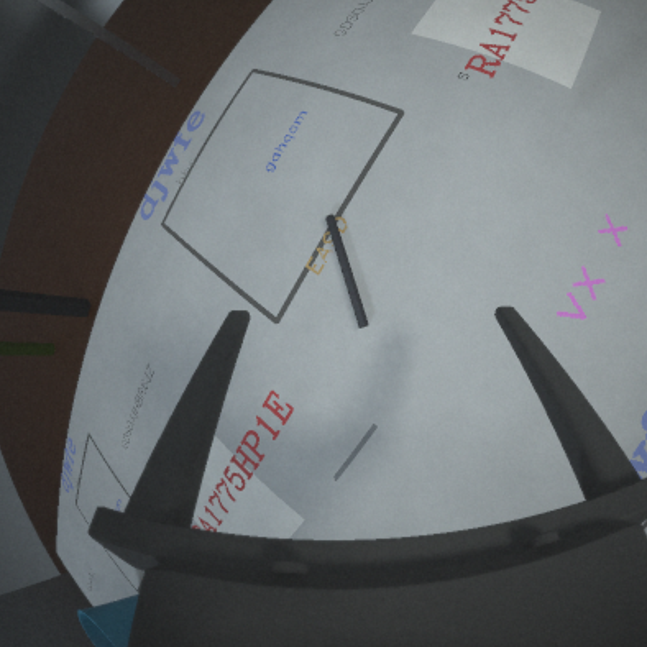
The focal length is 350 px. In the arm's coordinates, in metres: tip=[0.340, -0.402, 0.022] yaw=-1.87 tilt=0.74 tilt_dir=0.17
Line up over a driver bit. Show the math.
Driver bit: pixel (347, 271)
Where the gripper would land if it went straight down: (421, 319)
Error right in the image ≈ -0.037 m
Error up in the image ≈ 0.025 m
Image right, in the arm's axes = (cos(yaw), sin(yaw)) = (cos(-1.87), sin(-1.87)) = (-0.295, -0.956)
Image up, in the arm's axes = (-sin(yaw), cos(yaw)) = (0.956, -0.295)
Move = error right · image right + error up · image up = -0.037 · (-0.295, -0.956) + 0.025 · (0.956, -0.295) = (0.035, 0.028) m
New position = tip + move = (0.340, -0.402) + (0.035, 0.028) = (0.375, -0.374) m
Distance to move = √(0.035² + 0.028²) = 0.045 m
Lined up already (within 0.02 m)? 0.045 ≥ 0.02, so no
